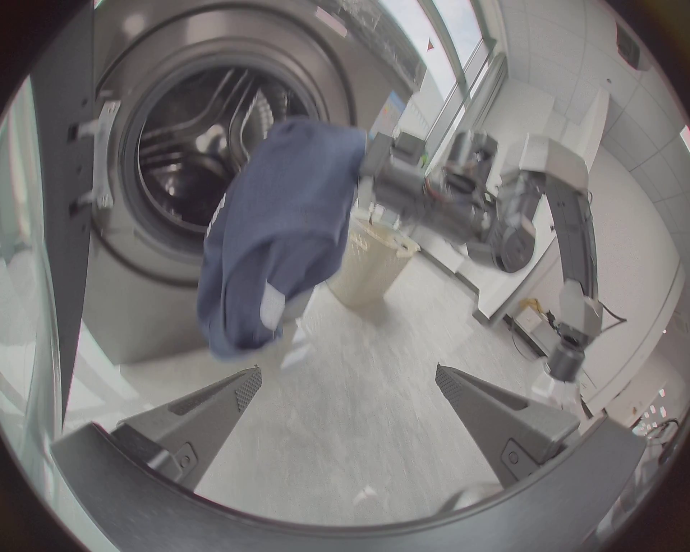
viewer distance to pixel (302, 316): 69 centimetres
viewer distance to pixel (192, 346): 38 centimetres
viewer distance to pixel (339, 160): 17 centimetres
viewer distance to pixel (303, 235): 16 centimetres
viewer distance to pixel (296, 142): 16 centimetres
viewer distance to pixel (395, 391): 58 centimetres
